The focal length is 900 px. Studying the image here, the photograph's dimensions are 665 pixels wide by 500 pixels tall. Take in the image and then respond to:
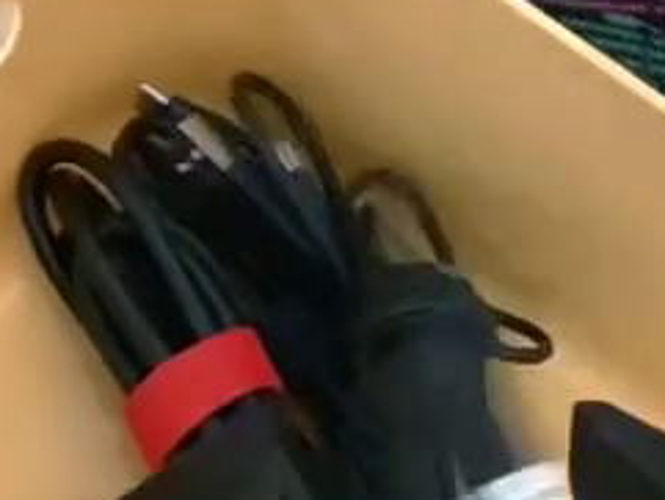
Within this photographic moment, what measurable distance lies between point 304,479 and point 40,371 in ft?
0.21

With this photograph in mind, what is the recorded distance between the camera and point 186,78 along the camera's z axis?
204 millimetres

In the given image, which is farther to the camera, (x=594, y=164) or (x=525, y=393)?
(x=525, y=393)

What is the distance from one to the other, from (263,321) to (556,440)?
8.0cm

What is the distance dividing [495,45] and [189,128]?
0.07 meters

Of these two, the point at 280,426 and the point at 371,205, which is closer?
the point at 280,426

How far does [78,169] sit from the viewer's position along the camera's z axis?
0.19 m

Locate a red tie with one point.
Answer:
(202, 393)

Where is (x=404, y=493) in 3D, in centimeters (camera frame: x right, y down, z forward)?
(1.5, 5.0, 18.0)

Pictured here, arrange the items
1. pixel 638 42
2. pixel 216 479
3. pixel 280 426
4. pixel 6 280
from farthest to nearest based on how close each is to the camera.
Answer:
1. pixel 638 42
2. pixel 6 280
3. pixel 280 426
4. pixel 216 479

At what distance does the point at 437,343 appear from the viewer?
0.19 metres

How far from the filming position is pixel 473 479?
7.10 inches

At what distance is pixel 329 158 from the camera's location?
0.20 metres

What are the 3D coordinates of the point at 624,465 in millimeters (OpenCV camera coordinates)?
(29, 21, 87)

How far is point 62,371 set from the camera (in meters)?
0.19

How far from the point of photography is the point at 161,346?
0.567 feet

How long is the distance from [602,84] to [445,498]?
0.282 feet

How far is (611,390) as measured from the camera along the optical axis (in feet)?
0.73
